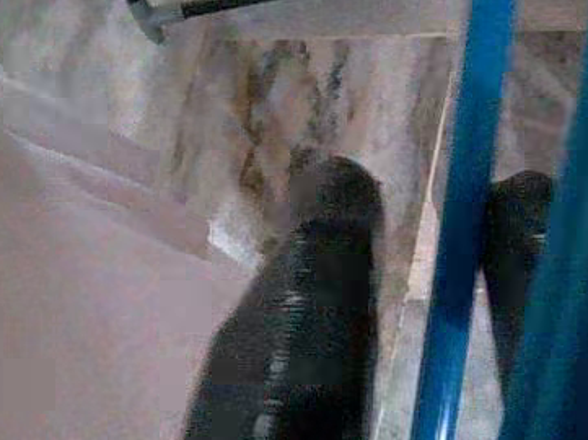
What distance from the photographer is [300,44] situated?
76.7cm

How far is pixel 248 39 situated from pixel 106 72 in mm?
175

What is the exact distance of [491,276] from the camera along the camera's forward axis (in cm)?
8.1

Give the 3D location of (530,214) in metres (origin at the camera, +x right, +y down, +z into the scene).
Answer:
(0.029, -0.001, 0.077)

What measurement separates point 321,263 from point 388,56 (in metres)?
0.709

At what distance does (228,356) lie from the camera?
6.3 centimetres

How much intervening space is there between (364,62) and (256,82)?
0.128 meters

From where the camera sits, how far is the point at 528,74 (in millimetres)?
717

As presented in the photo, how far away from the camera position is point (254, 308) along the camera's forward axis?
0.219 feet

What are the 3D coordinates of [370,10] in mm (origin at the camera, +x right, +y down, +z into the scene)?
(90, -246, 752)

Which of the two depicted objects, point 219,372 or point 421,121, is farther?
point 421,121

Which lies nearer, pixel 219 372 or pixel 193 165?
pixel 219 372

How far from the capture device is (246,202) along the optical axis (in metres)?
0.761

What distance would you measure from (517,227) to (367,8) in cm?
72.3

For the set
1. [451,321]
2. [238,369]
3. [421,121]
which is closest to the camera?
[238,369]

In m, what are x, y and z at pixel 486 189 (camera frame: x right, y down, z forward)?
(0.025, -0.004, 0.084)

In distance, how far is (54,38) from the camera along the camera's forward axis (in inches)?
32.40

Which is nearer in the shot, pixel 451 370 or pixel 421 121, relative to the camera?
pixel 451 370

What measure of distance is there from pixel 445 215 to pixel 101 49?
79.3cm

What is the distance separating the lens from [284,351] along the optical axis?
0.062m

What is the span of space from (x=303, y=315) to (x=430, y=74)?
71.1 centimetres

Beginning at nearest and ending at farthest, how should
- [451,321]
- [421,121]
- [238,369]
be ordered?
[238,369] → [451,321] → [421,121]

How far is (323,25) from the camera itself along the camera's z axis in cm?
76.2
